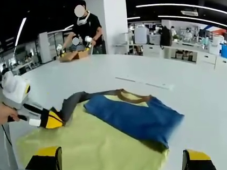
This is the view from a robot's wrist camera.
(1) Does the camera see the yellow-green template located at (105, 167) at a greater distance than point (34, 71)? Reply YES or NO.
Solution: NO
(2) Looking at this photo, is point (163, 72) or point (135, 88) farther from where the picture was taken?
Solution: point (163, 72)
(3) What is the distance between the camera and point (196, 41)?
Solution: 415.5 cm
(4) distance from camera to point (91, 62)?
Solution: 106.4 cm
